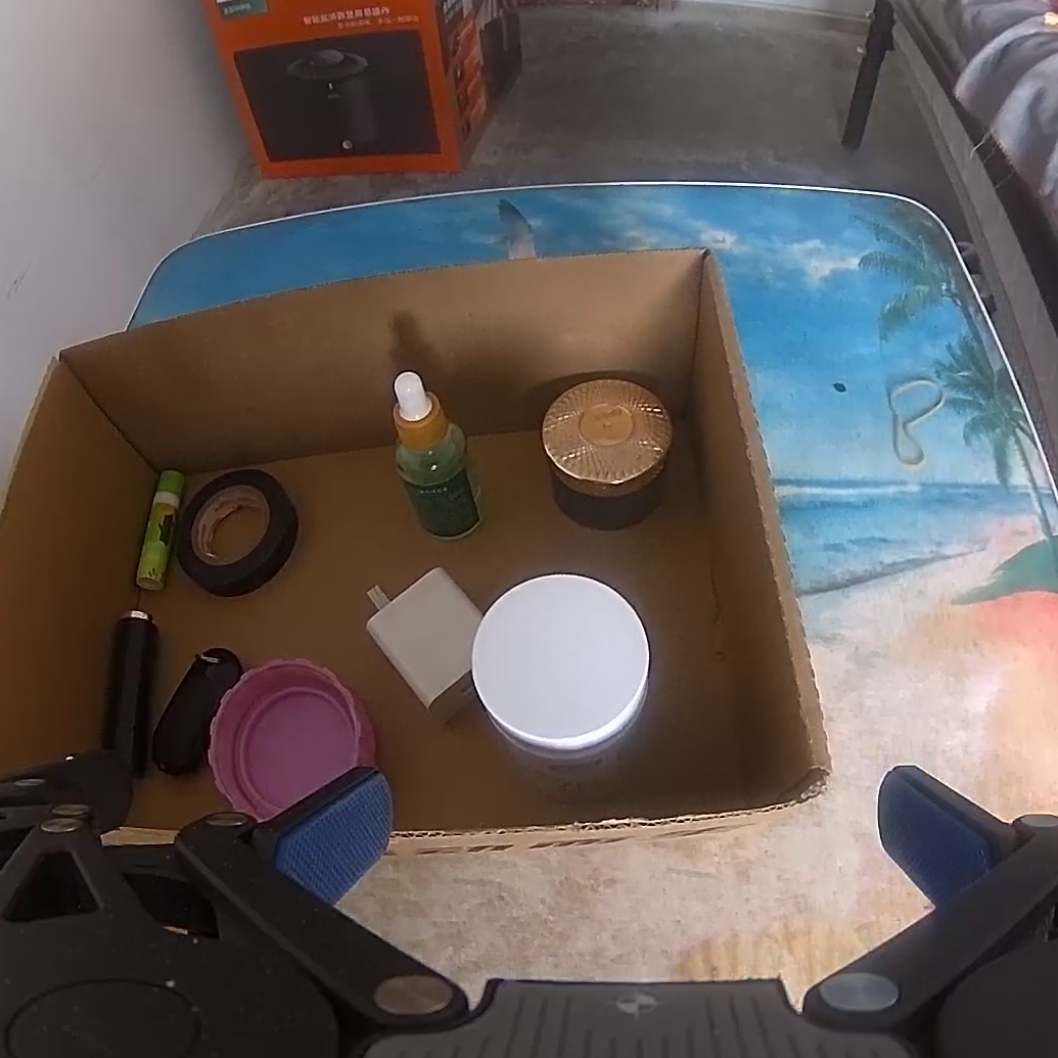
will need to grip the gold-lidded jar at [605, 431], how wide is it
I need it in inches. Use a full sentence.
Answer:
Side to side, the width of the gold-lidded jar at [605, 431] is about 2.0 inches.
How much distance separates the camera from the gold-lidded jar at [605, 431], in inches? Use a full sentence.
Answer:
From the viewpoint of this photo, the gold-lidded jar at [605, 431] is 12.6 inches away.
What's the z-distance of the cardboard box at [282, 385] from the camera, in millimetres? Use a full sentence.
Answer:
The range from the camera to the cardboard box at [282, 385] is 315 millimetres.
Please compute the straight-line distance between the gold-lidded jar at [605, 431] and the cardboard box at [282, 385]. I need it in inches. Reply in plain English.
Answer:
Straight-line distance, the gold-lidded jar at [605, 431] to the cardboard box at [282, 385]: 6.0 inches.
